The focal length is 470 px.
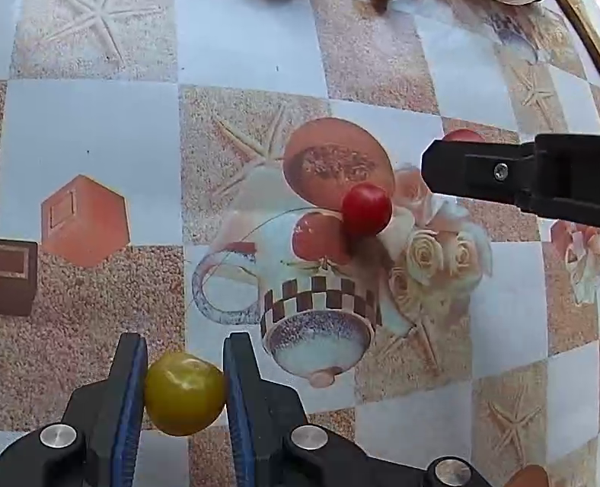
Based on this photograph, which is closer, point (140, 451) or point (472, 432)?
point (140, 451)

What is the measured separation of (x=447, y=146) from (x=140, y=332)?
0.12 m

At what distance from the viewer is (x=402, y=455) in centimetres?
18.3

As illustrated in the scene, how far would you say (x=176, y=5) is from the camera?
0.18 m

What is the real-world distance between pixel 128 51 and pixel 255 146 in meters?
0.06

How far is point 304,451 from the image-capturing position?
7.7 centimetres

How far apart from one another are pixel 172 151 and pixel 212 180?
1.8 centimetres

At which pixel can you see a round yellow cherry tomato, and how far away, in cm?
(183, 392), 10.9 cm

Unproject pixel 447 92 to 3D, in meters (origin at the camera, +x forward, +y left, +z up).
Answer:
(0.234, -0.082, 0.078)

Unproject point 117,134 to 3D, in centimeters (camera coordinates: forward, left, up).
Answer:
(15.7, 6.5, 4.0)

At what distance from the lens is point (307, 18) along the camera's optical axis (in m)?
0.20

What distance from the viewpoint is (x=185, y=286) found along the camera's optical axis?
157 millimetres

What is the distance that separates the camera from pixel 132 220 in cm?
15.4

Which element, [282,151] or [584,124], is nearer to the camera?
[282,151]

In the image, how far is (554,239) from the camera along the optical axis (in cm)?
25.2

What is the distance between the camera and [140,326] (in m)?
0.15

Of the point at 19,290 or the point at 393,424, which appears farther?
the point at 393,424

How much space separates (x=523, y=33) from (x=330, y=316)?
0.849 feet
